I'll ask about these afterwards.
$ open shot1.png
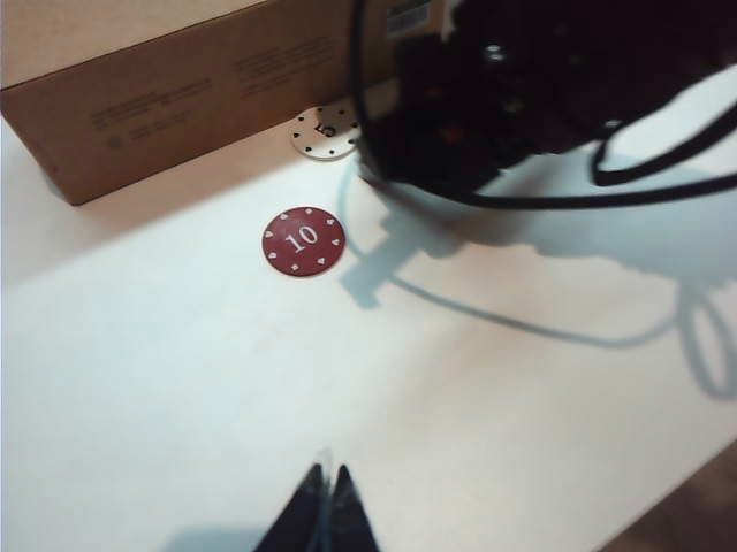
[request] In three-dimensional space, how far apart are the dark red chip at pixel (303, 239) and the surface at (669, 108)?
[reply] roughly 21.7 cm
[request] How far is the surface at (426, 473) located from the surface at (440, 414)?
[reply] roughly 2.3 cm
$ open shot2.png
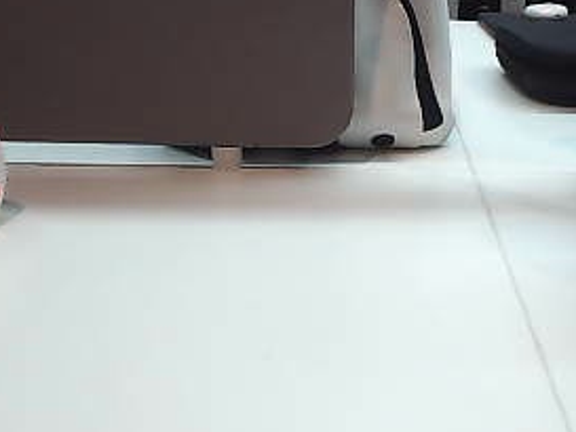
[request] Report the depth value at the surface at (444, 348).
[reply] roughly 49.6 cm
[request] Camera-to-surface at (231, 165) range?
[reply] roughly 78.5 cm
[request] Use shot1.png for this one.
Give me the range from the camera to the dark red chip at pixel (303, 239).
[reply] roughly 24.5 cm
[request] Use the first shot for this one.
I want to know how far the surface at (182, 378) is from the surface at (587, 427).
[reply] roughly 16.2 cm
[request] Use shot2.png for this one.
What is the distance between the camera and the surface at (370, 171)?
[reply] roughly 77.3 cm
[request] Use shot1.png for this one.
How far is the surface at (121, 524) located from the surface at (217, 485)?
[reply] roughly 3.4 cm
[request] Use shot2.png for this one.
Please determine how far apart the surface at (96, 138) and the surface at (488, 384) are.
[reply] roughly 42.5 cm
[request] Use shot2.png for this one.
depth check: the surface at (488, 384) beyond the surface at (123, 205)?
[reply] no
